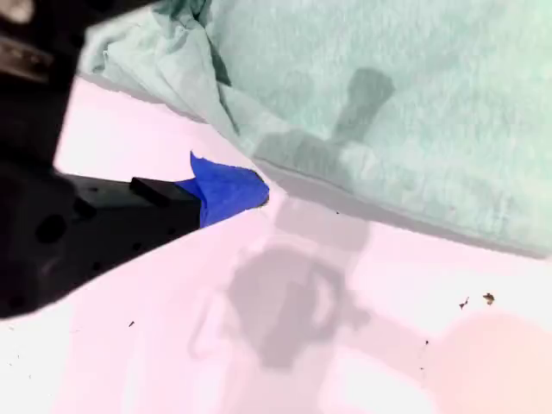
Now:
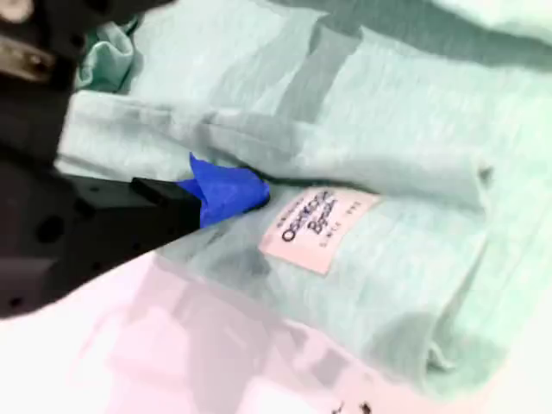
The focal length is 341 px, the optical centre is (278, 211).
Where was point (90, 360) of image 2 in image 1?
[224, 323]
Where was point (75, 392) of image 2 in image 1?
[218, 350]
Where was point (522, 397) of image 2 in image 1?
out of view
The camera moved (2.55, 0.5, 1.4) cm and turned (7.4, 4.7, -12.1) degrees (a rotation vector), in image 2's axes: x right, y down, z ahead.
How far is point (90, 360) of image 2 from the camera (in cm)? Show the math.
Match in image 1: (224, 323)
Lens distortion: small
Without the rotation = (224, 323) rotated by (-7.4, -4.7, 12.1) degrees = (163, 359)
Parallax in x = 163 - 90 = 73 px
Pixels from centre = 163 - 278 = -115 px
Depth = (focal length * move right - pixels from centre * move ahead) / parallax = (341 * 2.55 - (-115) * 1.4) / 73 = (869.55 - (-161)) / 73 = 1030.55 / 73 = 14.1 cm
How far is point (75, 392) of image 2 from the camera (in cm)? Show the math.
Match in image 1: (218, 350)
Lens distortion: small
Without the rotation = (218, 350) rotated by (-7.4, -4.7, 12.1) degrees = (149, 387)
Parallax in x = 149 - 75 = 74 px
Pixels from centre = 149 - 278 = -129 px
Depth = (focal length * move right - pixels from centre * move ahead) / parallax = (341 * 2.55 - (-129) * 1.4) / 74 = (869.55 - (-180.6)) / 74 = 1050.15 / 74 = 14.2 cm
